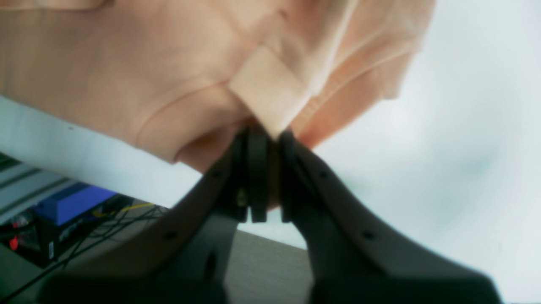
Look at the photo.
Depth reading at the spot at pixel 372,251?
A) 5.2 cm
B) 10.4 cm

A)

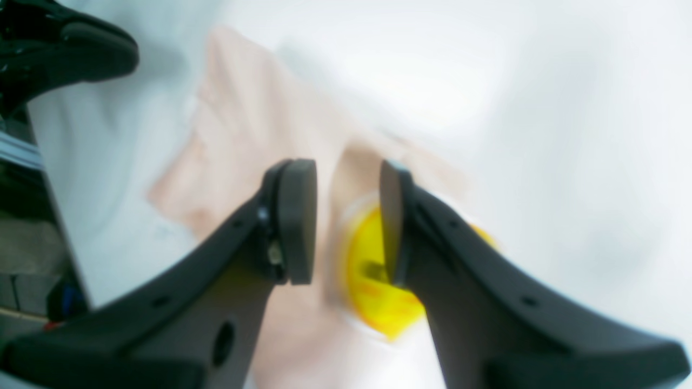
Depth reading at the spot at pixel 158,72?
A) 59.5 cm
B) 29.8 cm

B)

